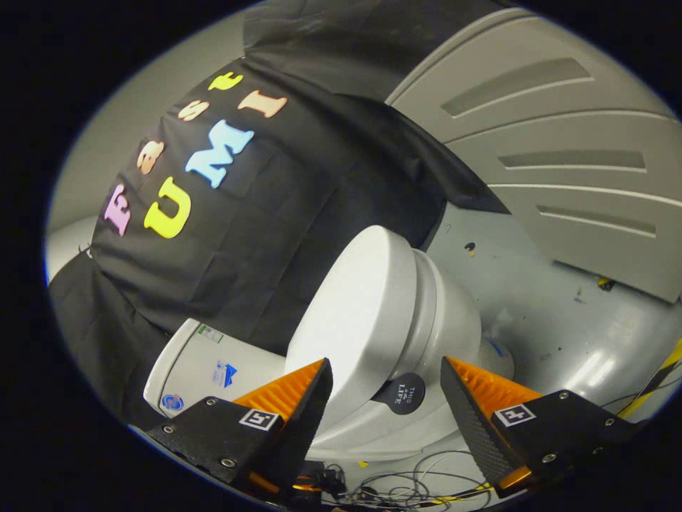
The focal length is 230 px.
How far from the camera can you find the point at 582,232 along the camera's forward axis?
211 mm

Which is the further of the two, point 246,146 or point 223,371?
point 246,146

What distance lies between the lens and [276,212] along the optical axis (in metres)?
1.040

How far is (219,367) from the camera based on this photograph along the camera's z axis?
41.5cm

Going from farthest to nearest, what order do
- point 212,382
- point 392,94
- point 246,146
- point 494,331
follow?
1. point 246,146
2. point 494,331
3. point 212,382
4. point 392,94

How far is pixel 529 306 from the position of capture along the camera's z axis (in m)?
0.419

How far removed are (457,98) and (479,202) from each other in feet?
2.358

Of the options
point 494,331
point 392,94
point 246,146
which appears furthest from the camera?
point 246,146

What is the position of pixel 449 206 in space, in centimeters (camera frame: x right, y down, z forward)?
(50.9, -28.1, 100.9)

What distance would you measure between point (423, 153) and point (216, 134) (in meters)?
1.090

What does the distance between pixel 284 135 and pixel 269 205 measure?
1.339ft

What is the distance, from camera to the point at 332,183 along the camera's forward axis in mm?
1043

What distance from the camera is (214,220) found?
1018 mm

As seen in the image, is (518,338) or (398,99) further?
(518,338)

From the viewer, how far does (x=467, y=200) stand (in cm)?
84.3

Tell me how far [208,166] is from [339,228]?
31.93 inches

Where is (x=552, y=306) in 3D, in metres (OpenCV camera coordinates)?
(0.478, 0.132, 0.359)

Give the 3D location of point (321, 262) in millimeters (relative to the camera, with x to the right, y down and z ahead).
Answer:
(-93, 31, 1085)

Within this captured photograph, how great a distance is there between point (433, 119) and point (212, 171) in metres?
1.118

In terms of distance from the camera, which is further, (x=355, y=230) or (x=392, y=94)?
(x=355, y=230)

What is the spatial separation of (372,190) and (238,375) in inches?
39.14

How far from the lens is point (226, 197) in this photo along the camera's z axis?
3.320ft

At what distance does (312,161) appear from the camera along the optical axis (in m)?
1.022
